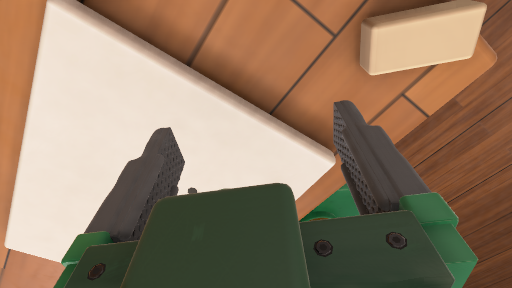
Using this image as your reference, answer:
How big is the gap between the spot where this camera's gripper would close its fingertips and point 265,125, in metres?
0.087

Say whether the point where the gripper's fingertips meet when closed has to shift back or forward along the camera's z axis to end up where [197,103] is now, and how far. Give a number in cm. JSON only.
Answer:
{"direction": "forward", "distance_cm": 7.1}

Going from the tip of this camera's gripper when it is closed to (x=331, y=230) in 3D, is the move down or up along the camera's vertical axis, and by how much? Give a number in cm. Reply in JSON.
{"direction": "down", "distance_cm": 2.9}

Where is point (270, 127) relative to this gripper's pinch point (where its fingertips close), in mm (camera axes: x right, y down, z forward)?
(15, -10, 87)

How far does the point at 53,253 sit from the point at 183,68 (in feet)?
1.111

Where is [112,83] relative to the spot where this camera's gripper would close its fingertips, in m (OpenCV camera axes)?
(-0.119, -0.045, 0.060)

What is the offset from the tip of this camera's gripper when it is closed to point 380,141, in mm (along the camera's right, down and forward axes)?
(54, 5, -48)

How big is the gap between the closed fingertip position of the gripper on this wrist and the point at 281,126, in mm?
98

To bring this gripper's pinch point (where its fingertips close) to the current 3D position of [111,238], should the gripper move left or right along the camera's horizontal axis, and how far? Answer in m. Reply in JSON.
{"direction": "left", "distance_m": 0.051}

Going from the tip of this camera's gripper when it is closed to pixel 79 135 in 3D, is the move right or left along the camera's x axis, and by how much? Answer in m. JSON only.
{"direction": "left", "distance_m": 0.167}

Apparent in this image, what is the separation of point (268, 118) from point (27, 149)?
9.44 inches

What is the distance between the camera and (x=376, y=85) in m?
0.245

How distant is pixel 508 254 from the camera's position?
71.12 inches

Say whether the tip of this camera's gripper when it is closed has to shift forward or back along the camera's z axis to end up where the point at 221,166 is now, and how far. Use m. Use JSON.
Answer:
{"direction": "forward", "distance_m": 0.114}

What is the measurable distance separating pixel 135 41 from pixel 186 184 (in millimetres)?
151

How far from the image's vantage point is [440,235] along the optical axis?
7.3 cm

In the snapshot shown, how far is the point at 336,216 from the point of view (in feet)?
3.569

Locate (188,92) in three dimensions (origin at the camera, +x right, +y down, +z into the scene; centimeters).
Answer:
(-5.8, -4.4, 22.3)

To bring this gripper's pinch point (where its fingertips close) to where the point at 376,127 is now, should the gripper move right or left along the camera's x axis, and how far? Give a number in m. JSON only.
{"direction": "right", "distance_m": 0.056}

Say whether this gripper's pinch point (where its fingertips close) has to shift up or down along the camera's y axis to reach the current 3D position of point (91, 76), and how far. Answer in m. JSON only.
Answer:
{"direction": "up", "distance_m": 0.050}
